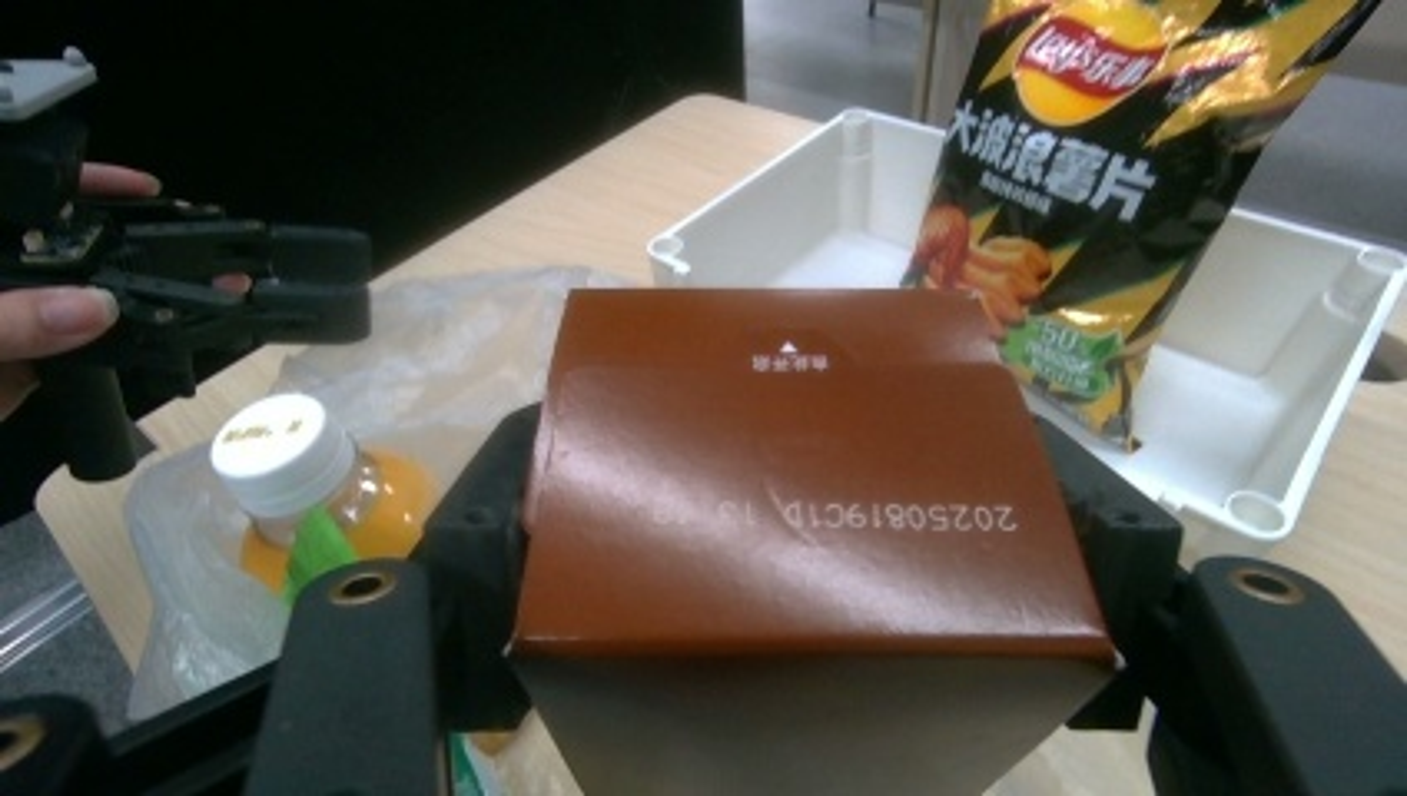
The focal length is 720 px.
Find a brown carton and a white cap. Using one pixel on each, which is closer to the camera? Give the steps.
Brown carton: pixel (798, 462), depth ≈ 7.6 cm
White cap: pixel (283, 456), depth ≈ 18.0 cm
Compare the depths: 7.6 < 18.0
Closer to the camera: brown carton
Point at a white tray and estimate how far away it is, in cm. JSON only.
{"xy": [781, 233], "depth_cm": 45.4}
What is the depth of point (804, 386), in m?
0.084
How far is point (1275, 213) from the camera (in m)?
1.521
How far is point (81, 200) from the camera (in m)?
0.279
